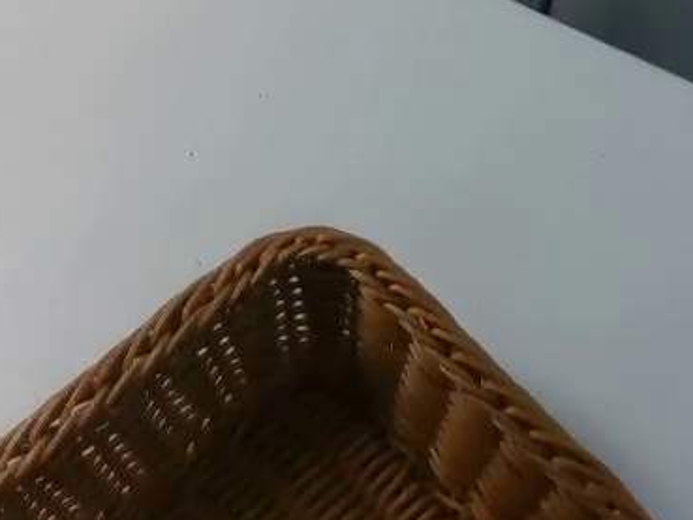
Query: Give the 3D distance separating the surface at (575, 158) and the surface at (400, 515). In meters, please. Number only.
Result: 0.168
Query: For this image, determine the depth of the surface at (271, 134). In meters, please. Number only.
Result: 0.489
Query: I want to know how far the surface at (70, 372) is from the camera. In meters, please. Number only.
Result: 0.450
Query: Depth-wise, which is further back, the surface at (230, 141) or the surface at (506, 393)?
Result: surface at (230, 141)
Query: Can you tell how far the surface at (395, 126) is from the camera, in meters? Number only.
Result: 0.488
